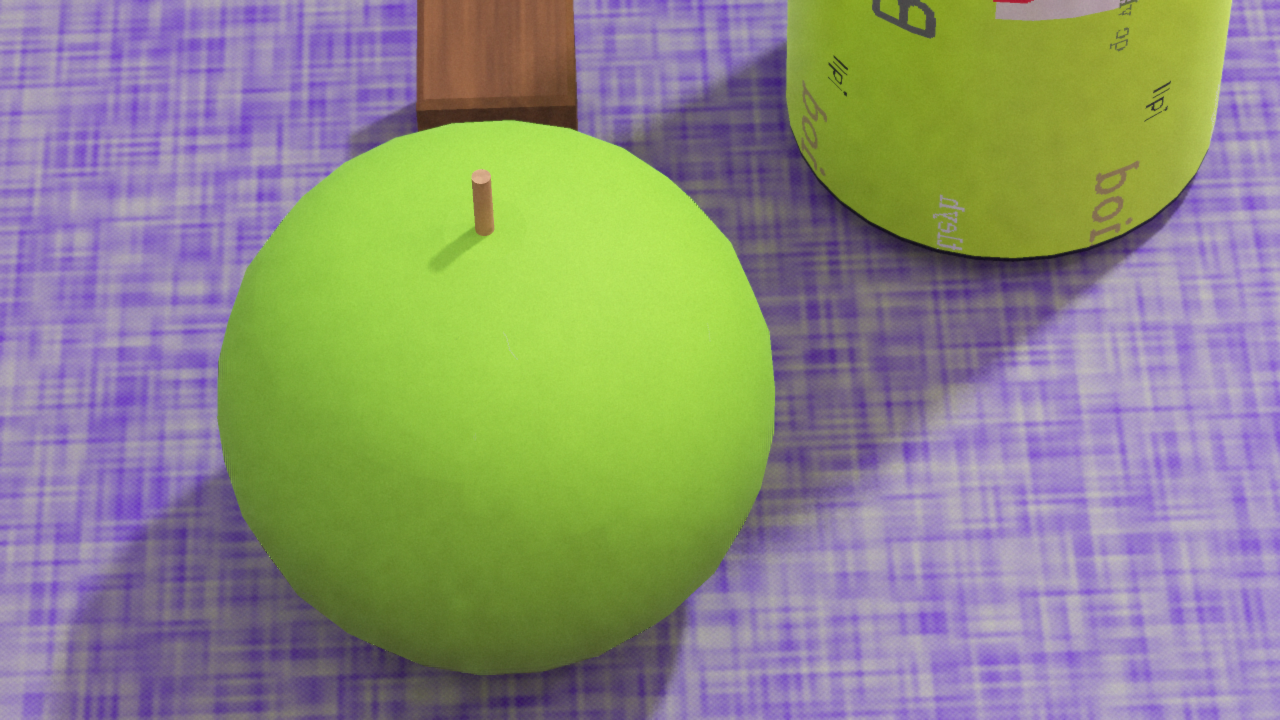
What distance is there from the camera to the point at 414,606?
1.743 feet

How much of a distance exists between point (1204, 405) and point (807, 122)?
7.4 cm

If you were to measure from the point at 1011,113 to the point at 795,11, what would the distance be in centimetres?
4.0

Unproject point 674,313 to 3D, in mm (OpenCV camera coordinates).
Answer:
(4, -6, 529)

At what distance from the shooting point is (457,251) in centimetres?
52.6

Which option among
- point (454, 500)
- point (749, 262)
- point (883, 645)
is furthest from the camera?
point (749, 262)

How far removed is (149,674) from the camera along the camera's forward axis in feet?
1.870

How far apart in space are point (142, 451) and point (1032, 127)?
0.137 meters

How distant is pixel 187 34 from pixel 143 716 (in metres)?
0.130

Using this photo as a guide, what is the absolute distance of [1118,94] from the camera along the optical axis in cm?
58.5

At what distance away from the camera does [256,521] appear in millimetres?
544

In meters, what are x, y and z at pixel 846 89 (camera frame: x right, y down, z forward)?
(0.030, -0.040, 0.597)

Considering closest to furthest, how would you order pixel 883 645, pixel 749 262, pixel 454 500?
1. pixel 454 500
2. pixel 883 645
3. pixel 749 262

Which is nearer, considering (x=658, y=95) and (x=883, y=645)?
(x=883, y=645)

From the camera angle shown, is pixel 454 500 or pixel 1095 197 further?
pixel 1095 197

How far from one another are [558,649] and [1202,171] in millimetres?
146

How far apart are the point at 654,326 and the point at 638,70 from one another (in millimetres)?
122

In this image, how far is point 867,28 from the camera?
58.3cm

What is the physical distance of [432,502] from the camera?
0.521m

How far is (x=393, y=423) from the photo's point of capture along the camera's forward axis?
52.0 cm

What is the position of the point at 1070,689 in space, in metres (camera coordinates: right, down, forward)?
(0.060, 0.046, 0.566)

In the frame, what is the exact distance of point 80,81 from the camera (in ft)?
2.104
